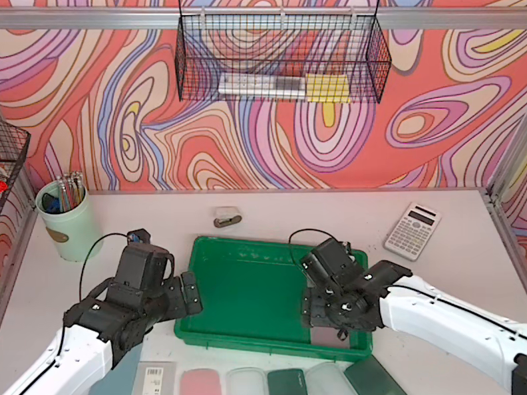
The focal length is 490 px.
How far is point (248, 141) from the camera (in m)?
1.164
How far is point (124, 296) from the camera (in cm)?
63.3
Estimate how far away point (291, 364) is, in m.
0.937
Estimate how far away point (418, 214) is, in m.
1.167
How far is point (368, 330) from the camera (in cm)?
80.0
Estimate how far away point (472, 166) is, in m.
1.225
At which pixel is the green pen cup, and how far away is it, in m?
(66, 211), 0.997 m
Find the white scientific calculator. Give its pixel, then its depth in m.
(409, 236), 1.122 m
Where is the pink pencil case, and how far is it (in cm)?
(203, 392), 90.6 cm
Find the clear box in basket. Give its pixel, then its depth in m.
(291, 86), 0.838 m
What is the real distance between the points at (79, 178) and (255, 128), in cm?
41.1
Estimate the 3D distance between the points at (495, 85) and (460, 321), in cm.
73.2
